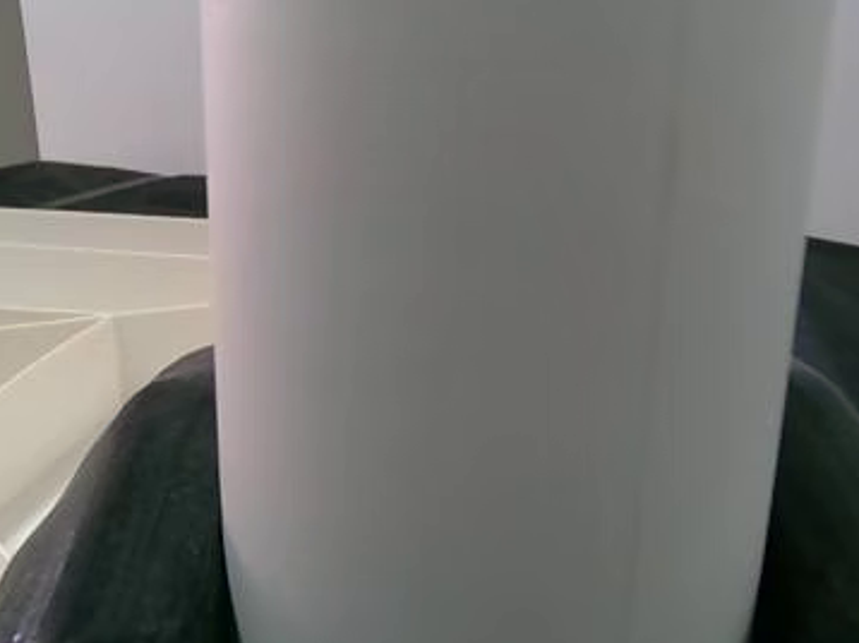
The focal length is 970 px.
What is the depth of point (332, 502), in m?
0.056
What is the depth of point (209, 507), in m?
0.062
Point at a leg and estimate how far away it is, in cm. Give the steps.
Pixel: (519, 190)
Opposite edges: (217, 285), (797, 285)
Size in the image = 797 − 217 = 580 px
Actual size ≈ 3.5 cm
Depth = focal length × actual size ÷ size in the image = 970 × 3.5 ÷ 580 = 5.9 cm
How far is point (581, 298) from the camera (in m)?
0.053
